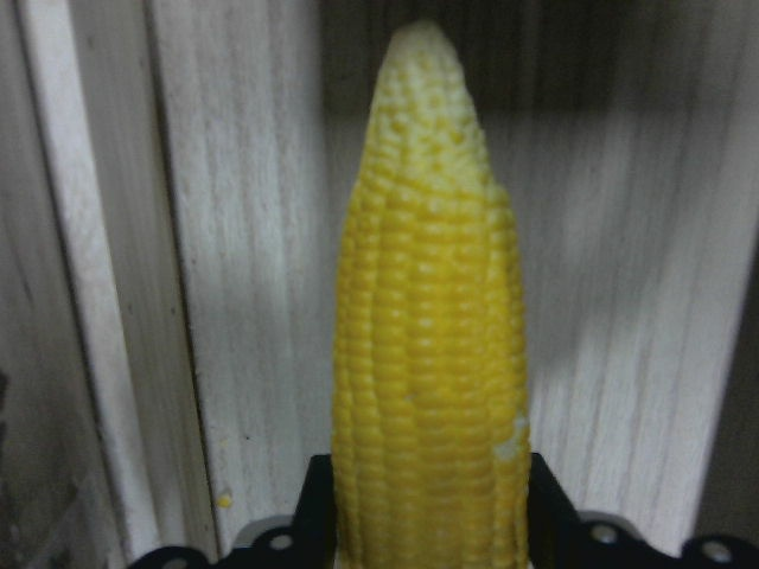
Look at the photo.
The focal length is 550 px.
### please estimate depth for the small yellow bumpy corn cob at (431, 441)
12.6 centimetres

